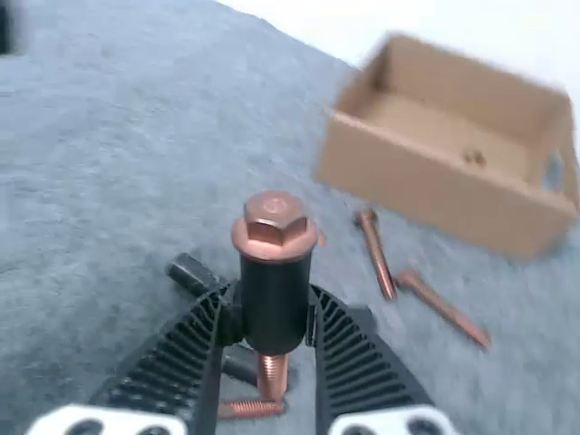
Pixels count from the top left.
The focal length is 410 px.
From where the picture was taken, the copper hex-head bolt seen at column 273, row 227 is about 99 mm away.
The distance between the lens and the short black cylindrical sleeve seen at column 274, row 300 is 111 mm.
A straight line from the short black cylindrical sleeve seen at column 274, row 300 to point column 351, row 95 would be 298 mm long.
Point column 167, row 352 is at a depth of 93 mm.
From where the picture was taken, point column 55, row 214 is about 284 mm away.
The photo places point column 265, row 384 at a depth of 138 mm.
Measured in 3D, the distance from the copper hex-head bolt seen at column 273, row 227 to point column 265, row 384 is 67 mm.
